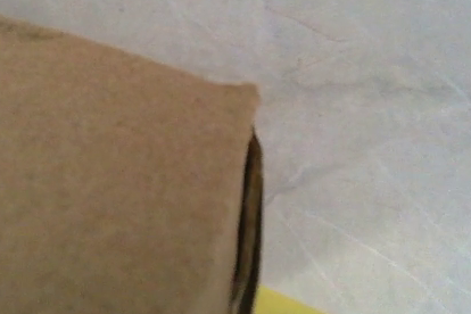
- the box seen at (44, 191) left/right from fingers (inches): left: 1.4
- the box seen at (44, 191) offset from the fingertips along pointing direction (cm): 2.2
